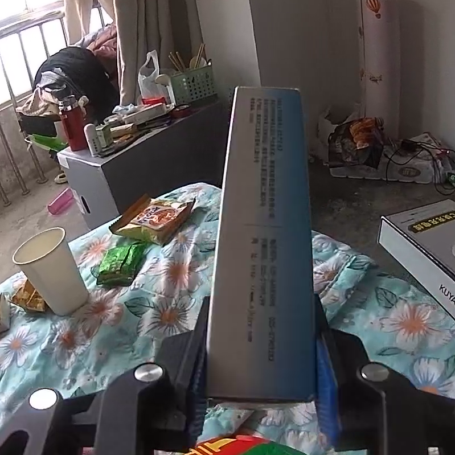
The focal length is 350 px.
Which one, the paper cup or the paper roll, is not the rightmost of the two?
the paper cup
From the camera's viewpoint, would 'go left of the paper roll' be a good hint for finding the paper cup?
yes
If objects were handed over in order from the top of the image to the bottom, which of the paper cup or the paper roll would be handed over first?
the paper roll
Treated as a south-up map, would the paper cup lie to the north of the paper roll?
yes
